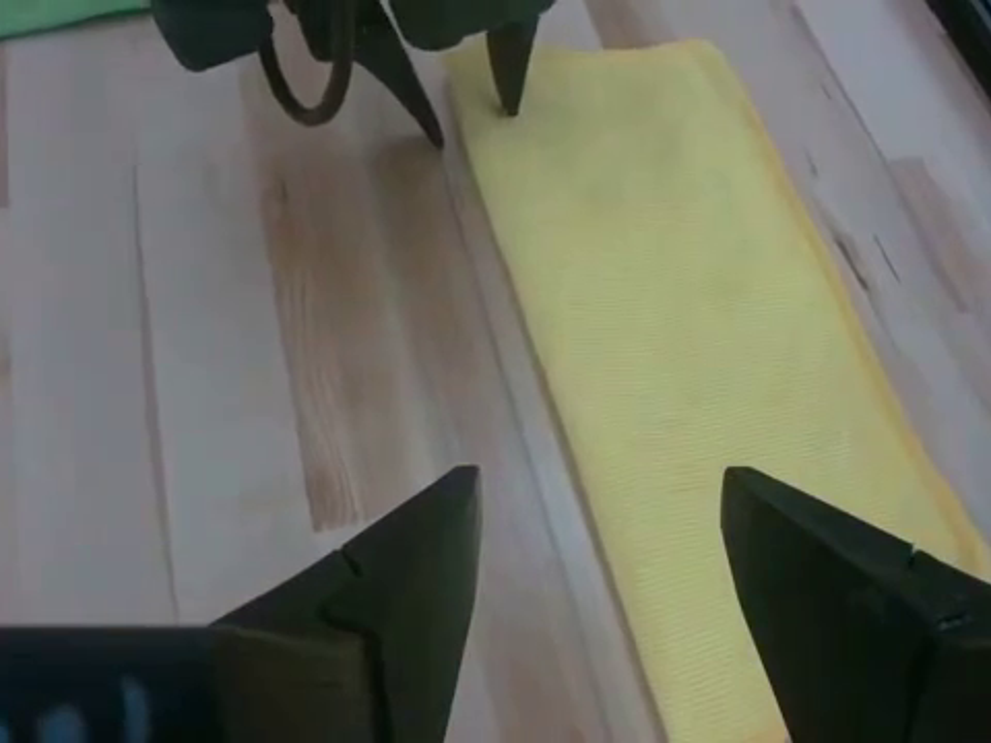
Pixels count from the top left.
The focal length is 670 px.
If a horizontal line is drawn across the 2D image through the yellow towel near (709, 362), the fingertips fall below it.
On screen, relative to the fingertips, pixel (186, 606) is lower.
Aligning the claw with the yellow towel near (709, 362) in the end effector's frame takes 60 millimeters right and 37 millimeters down.
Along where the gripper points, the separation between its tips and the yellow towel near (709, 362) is 167 millimeters.
